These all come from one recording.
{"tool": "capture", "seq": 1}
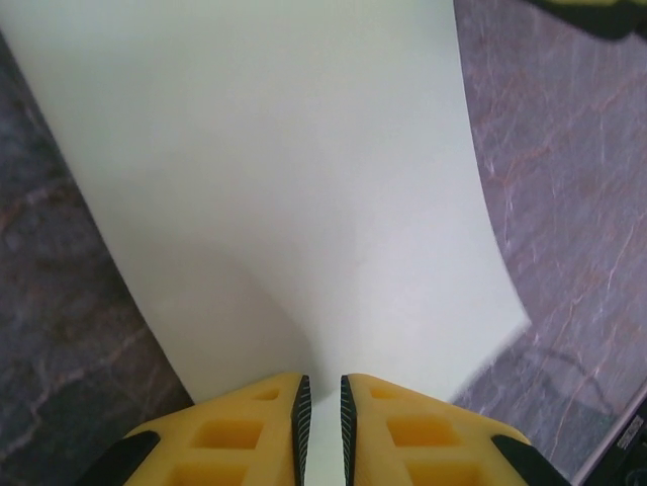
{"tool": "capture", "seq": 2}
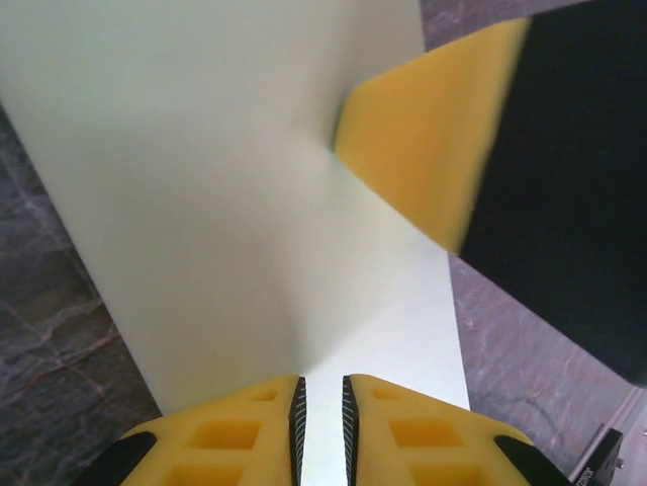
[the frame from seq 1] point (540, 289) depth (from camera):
16.5 centimeters
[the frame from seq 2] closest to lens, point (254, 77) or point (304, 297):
point (254, 77)
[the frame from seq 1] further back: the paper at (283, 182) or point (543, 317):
point (543, 317)
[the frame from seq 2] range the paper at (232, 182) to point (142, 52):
2.6 centimeters
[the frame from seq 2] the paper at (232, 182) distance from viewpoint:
7.6 centimeters
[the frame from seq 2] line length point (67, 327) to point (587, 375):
33.9 centimeters
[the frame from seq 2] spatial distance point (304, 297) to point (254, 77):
4.9 centimeters
